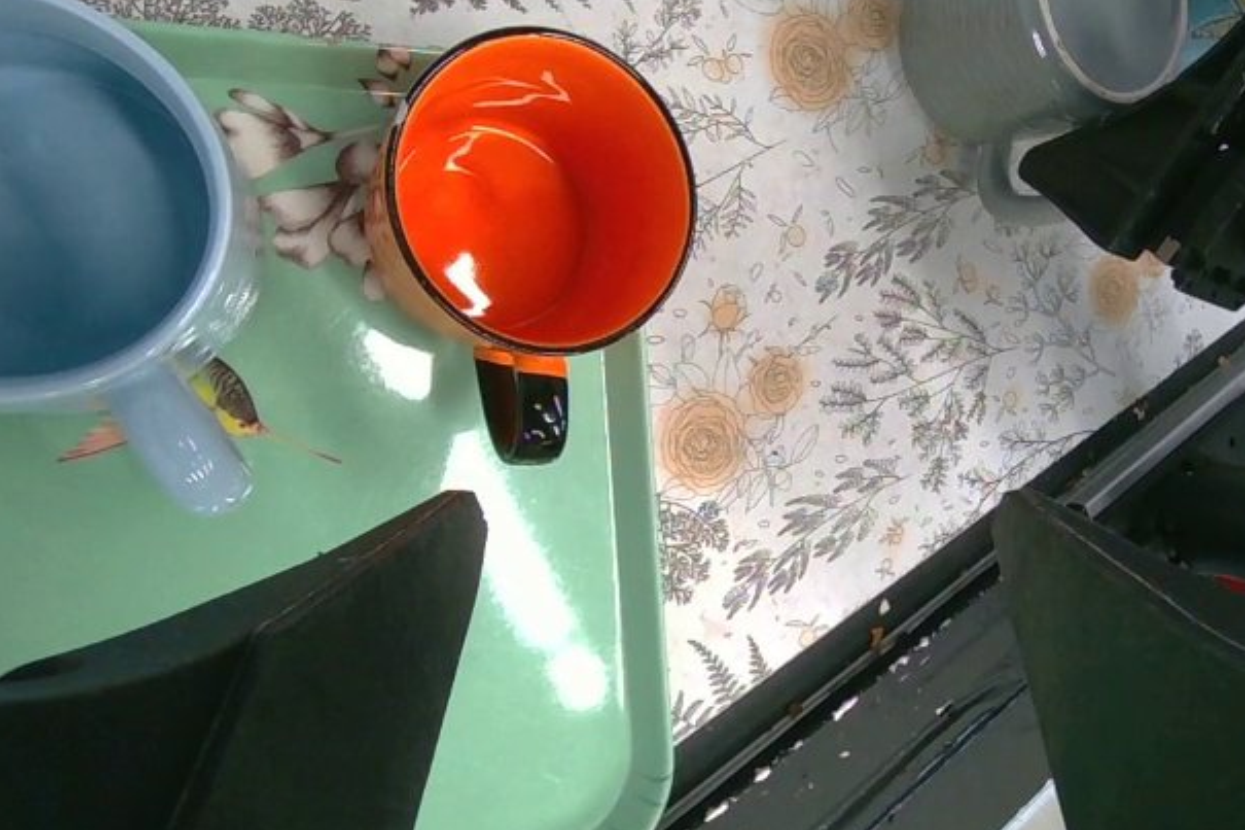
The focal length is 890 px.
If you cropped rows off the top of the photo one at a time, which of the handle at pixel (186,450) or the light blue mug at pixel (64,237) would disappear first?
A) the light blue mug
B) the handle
A)
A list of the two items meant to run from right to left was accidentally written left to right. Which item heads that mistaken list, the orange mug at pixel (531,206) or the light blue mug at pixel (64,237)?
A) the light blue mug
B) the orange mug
A)
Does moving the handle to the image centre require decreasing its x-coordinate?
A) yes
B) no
B)
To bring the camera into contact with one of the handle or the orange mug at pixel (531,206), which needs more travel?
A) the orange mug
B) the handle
A)
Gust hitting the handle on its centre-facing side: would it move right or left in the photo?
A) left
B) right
A)
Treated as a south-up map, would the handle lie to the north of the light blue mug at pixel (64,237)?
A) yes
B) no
A)
